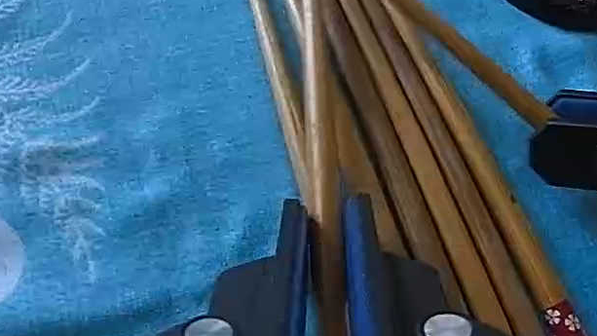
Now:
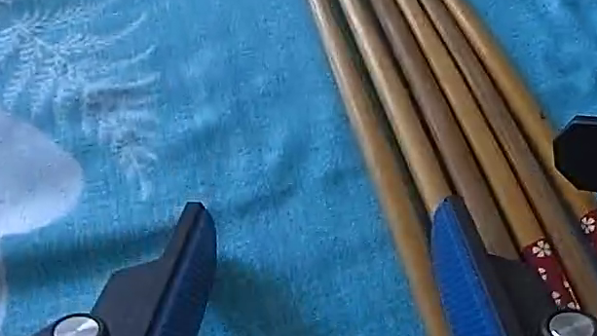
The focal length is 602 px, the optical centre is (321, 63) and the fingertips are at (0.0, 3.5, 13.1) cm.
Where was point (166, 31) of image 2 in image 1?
[113, 80]
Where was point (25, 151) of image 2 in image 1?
out of view
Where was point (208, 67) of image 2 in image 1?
[159, 127]
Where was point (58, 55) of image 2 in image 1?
out of view
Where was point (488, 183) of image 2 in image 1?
[453, 268]
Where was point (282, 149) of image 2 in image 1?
[241, 229]
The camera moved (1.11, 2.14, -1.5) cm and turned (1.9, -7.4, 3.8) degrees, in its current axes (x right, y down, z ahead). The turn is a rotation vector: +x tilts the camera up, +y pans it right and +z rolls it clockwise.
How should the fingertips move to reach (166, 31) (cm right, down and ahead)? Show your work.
Same point in image 1: (113, 80)
Lens distortion: small
Corrected for the turn = (113, 80) rotated by (-1.9, 7.4, -3.8) degrees = (199, 110)
Shift in y = 110 - 31 = 79 px
Pixels from centre = 110 - 63 = 47 px
Depth = (focal length * move down - pixels from centre * move ahead) / shift = (602 * 2.14 - 47 * (-1.5)) / 79 = (1288.28 - (-70.5)) / 79 = 1358.78 / 79 = 17.2 cm
Right of the camera ≈ -4.6 cm
Down from the camera ≈ -0.9 cm
Offset = (right, down, depth) - fingertips = (-4.6, -0.9, 17.2) - (0.0, 3.5, 13.1) = (-4.6, -4.4, 4.1) cm
Between the fingers? no
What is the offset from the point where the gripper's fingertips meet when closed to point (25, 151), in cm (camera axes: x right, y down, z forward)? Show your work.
Same point in image 1: out of view, so can't triangulate
Depth by eye ≈ 13.7 cm
Right of the camera ≈ -7.4 cm
Down from the camera ≈ 2.2 cm
Offset = (right, down, depth) - fingertips = (-7.4, 2.2, 13.7) - (0.0, 3.5, 13.1) = (-7.4, -1.3, 0.6) cm
Between the fingers? no
